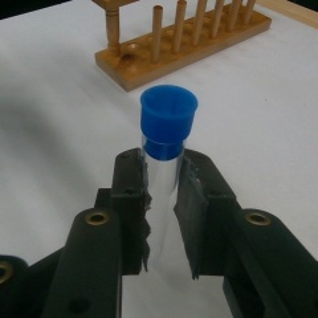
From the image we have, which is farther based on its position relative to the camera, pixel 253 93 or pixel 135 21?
pixel 135 21

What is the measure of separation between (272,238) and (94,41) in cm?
37.2

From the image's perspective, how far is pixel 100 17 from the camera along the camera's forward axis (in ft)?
1.375

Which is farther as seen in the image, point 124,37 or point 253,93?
point 124,37

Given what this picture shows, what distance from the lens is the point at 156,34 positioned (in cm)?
29.8

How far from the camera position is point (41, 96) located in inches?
11.84

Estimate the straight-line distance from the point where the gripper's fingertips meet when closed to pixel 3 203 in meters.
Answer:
0.161

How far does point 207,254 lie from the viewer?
8.0 centimetres

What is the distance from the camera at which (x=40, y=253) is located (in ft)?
0.634

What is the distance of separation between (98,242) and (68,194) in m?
0.175

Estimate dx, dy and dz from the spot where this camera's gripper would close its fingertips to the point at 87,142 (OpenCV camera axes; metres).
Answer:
(-0.065, -0.022, 0.149)

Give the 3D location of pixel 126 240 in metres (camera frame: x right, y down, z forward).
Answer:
(-0.009, 0.022, 0.078)

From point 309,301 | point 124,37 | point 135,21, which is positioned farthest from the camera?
point 135,21

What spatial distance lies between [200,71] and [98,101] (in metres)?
0.128

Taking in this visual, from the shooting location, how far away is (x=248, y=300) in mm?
70

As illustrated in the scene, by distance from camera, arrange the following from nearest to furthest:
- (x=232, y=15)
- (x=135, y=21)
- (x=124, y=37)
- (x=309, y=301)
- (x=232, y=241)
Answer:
(x=309, y=301), (x=232, y=241), (x=232, y=15), (x=124, y=37), (x=135, y=21)

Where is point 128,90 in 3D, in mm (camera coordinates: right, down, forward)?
(-33, -74, 310)

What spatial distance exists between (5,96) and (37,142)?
0.085m

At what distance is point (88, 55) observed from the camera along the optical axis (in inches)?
13.94

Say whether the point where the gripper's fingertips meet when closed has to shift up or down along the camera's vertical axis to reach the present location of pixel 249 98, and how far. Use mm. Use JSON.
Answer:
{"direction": "up", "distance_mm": 70}

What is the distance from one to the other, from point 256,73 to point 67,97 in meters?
0.218

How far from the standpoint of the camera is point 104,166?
246 millimetres

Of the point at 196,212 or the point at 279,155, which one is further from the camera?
the point at 279,155

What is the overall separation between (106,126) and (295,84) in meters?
0.216

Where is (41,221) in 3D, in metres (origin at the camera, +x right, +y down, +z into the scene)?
(-0.088, 0.047, 0.208)

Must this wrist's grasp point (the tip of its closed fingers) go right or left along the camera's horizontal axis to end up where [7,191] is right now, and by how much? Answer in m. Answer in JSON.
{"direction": "left", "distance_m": 0.121}

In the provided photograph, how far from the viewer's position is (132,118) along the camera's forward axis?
286 mm
